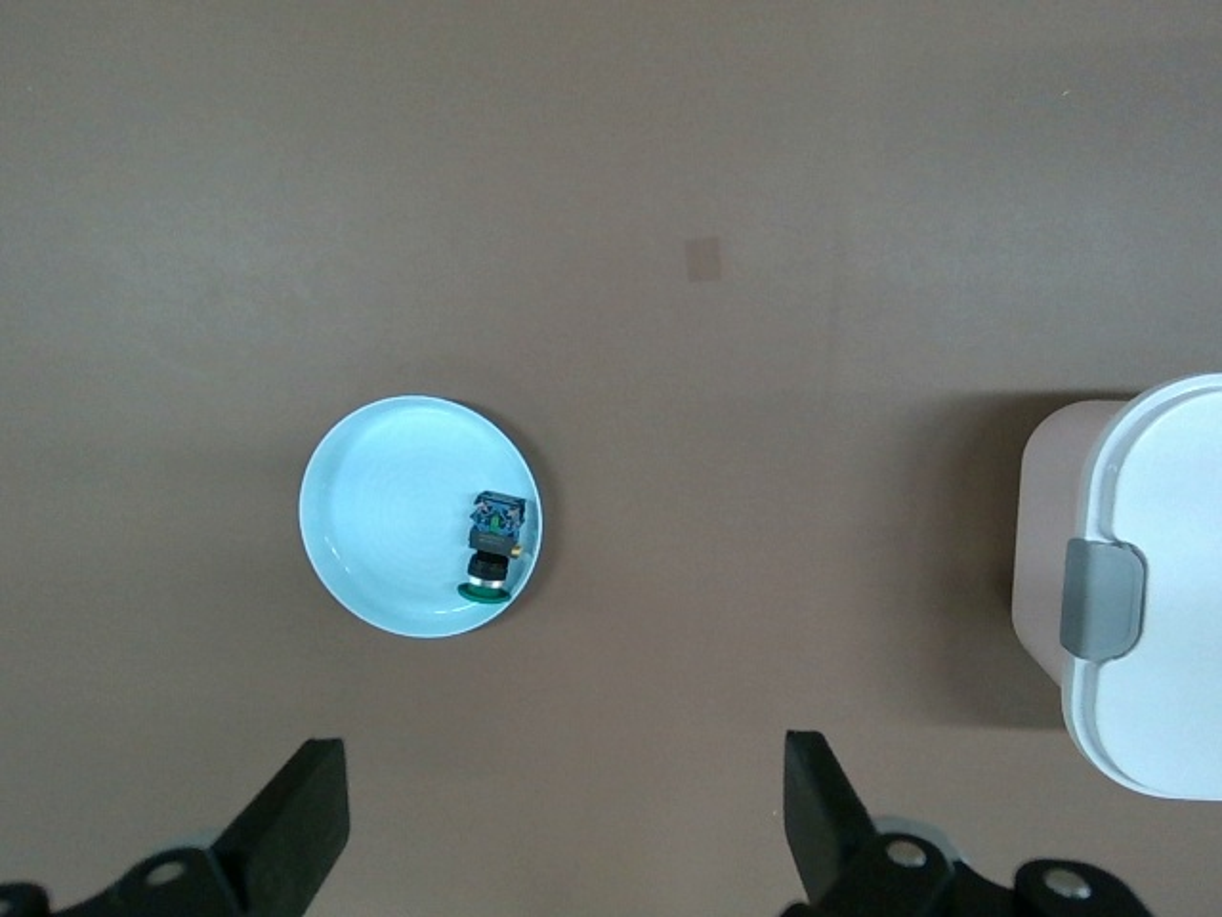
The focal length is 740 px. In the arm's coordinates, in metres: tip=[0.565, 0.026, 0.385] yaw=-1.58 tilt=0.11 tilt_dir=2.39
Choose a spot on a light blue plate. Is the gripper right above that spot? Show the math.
Light blue plate: pixel (392, 482)
Spot straight below the gripper: (643, 460)
Gap right in the picture ~ -0.192 m
Gap up in the picture ~ -0.015 m
Picture right, in the arm's axes = (cos(yaw), sin(yaw)) = (cos(-1.58), sin(-1.58)) = (-0.009, -1.000)
Picture up, in the arm's axes = (-sin(yaw), cos(yaw)) = (1.000, -0.009)
Move = gap right * picture right + gap up * picture up = -0.192 * (-0.009, -1.000) + (-0.015) * (1.000, -0.009) = (-0.013, 0.192) m
Goal = tip + move = (0.565, 0.026) + (-0.013, 0.192) = (0.552, 0.218) m
Distance to move = sqrt((-0.013)**2 + 0.192**2) = 0.192 m
Lined up (within 0.02 m)? 0.192 >= 0.02, so no
